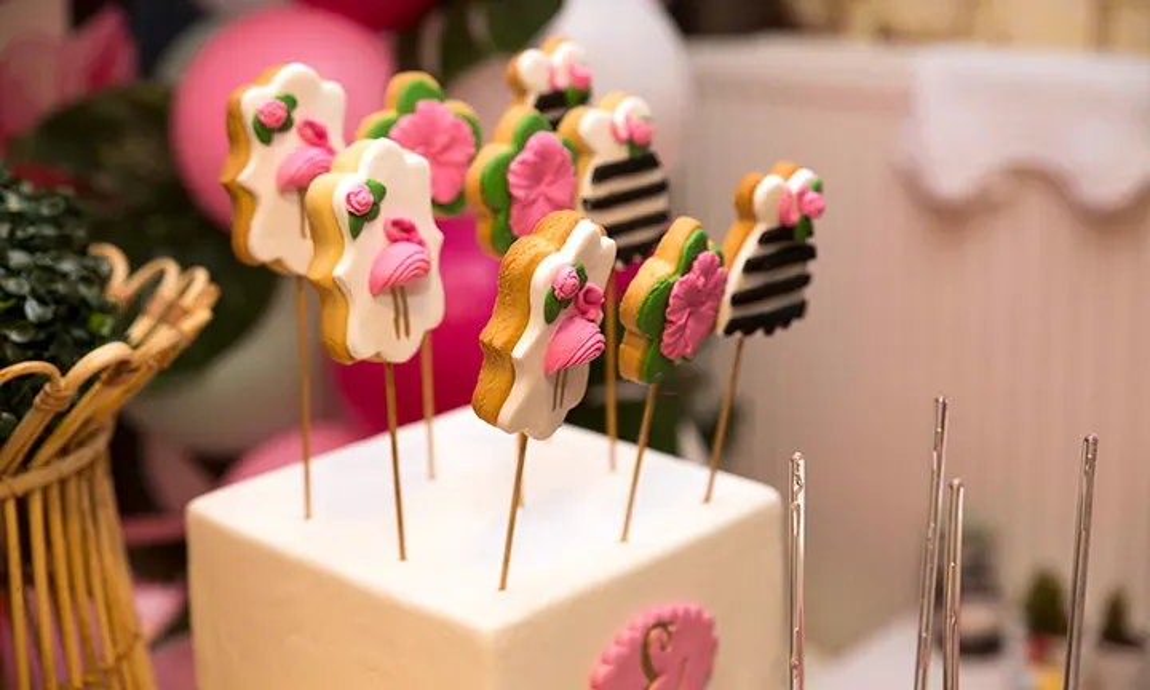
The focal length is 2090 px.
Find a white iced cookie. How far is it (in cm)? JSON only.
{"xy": [545, 326], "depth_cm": 65.2}
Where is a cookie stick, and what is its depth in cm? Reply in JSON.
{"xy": [278, 186], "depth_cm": 73.9}
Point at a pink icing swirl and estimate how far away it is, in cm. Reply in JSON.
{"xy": [693, 307], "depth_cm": 69.6}
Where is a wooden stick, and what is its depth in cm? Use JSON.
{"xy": [305, 385], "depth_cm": 77.6}
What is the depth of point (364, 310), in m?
0.687
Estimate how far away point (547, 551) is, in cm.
73.5
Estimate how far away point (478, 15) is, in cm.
111.9
